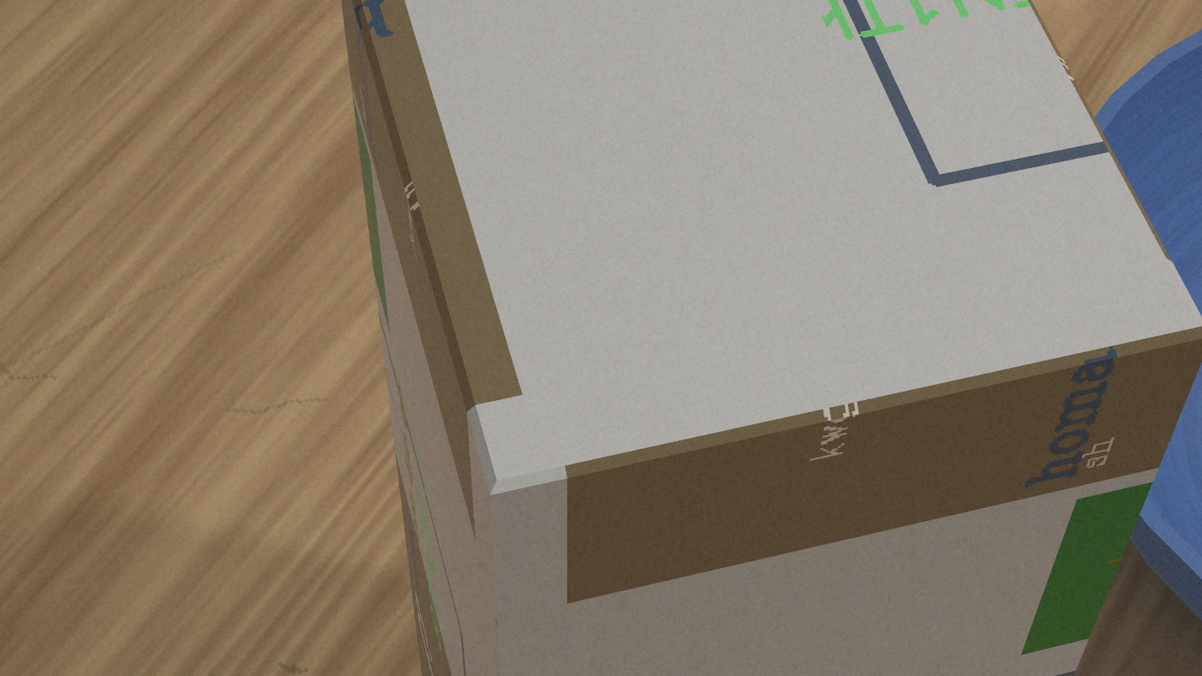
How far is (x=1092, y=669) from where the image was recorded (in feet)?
1.277

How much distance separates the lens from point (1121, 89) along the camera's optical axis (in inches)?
15.98

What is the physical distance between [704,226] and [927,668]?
6.3cm

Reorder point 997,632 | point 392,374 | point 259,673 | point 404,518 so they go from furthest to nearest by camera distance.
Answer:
point 259,673 → point 404,518 → point 392,374 → point 997,632

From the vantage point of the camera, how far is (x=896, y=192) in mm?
201

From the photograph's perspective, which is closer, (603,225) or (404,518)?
(603,225)

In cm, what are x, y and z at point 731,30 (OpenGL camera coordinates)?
(1.3, 3.0, -21.3)

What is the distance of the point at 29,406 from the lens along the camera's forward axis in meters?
0.421

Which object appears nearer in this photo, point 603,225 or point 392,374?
point 603,225

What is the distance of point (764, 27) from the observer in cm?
21.3

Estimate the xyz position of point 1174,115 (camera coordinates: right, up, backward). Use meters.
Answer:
(0.112, 0.044, -0.420)

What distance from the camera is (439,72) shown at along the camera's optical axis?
20.9 centimetres

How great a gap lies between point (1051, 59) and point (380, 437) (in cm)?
22.8

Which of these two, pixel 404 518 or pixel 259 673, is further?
pixel 259 673

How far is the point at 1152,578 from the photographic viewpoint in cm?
40.1

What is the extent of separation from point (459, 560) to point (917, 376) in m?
0.062

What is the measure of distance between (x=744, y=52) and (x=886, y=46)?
0.046 feet

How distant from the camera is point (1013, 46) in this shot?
0.212m

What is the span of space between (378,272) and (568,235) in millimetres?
66

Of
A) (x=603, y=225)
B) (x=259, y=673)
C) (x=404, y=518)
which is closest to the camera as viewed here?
(x=603, y=225)

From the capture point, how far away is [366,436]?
16.43 inches

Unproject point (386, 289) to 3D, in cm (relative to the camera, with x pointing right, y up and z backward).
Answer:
(-2.5, 0.6, -25.2)

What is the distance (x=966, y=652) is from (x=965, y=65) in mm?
65
